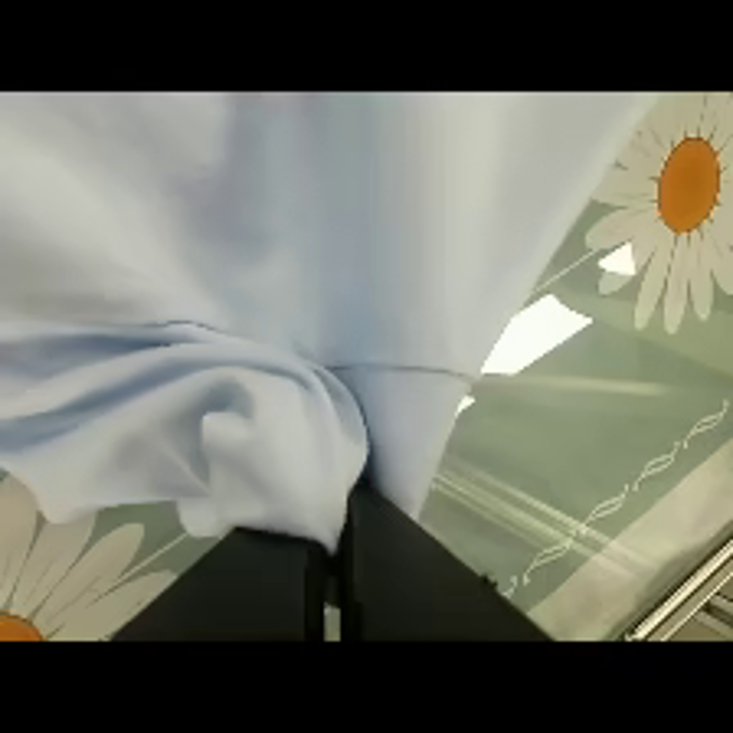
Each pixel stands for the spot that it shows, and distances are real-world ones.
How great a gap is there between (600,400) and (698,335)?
0.065 m

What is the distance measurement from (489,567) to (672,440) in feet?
0.372

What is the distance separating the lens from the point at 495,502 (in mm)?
315

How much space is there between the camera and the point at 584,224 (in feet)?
1.002

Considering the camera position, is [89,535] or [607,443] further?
[607,443]

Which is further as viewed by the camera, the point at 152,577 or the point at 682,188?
the point at 682,188

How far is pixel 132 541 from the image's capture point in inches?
9.40

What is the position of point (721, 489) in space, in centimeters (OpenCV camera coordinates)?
(19.0, 5.5, 39.3)

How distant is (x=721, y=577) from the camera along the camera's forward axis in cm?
39.1

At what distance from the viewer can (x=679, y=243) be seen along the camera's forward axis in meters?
0.337

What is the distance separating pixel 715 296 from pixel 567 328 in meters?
0.092

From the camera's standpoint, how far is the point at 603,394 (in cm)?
33.3

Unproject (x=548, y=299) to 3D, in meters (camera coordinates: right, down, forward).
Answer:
(0.080, -0.031, 0.305)

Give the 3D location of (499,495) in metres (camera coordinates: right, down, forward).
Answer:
(0.063, 0.047, 0.315)

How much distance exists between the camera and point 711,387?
37.0 cm

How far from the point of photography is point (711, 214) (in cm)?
34.3

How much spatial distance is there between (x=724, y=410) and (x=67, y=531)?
306 millimetres

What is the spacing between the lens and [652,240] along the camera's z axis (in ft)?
1.074

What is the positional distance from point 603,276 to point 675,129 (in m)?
0.067

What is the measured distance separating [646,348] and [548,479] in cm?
7.3

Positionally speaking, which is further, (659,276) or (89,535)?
(659,276)
